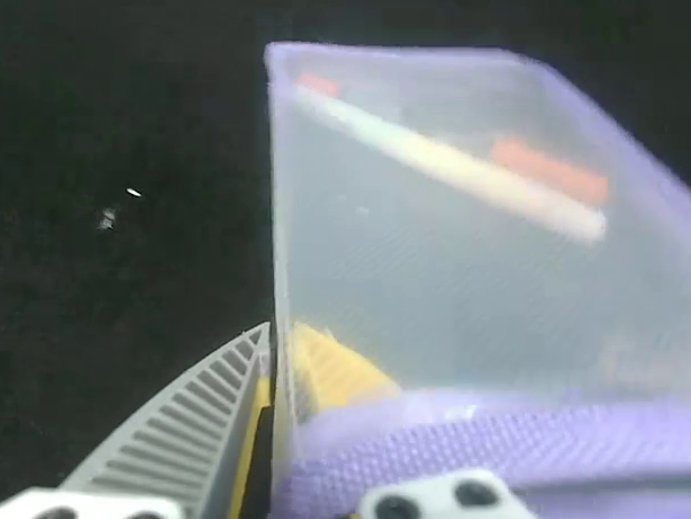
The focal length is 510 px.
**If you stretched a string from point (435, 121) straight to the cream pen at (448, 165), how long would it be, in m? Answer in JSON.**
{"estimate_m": 0.021}

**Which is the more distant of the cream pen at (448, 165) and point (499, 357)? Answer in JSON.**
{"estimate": "cream pen at (448, 165)"}

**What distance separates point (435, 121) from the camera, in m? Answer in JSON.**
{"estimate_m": 0.234}

